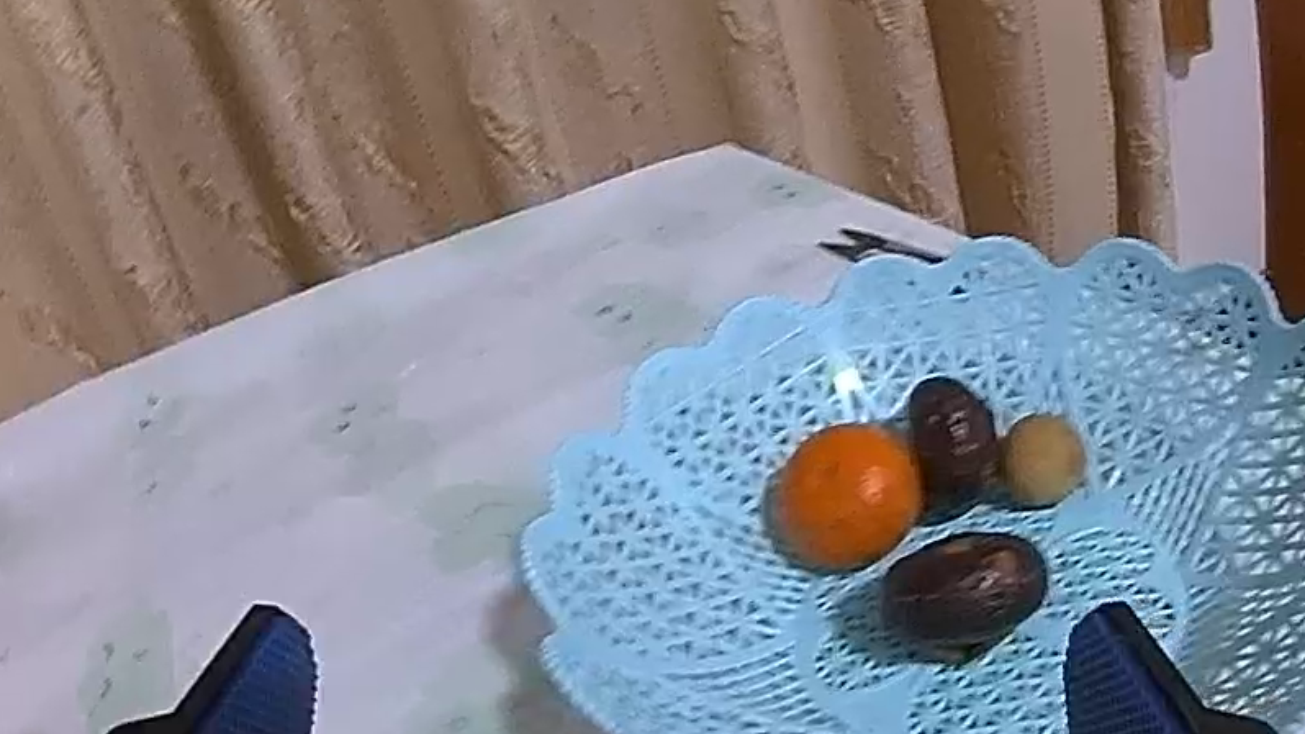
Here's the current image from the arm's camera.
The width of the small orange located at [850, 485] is 4 centimetres.
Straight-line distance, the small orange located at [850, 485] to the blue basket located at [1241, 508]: 11 centimetres.
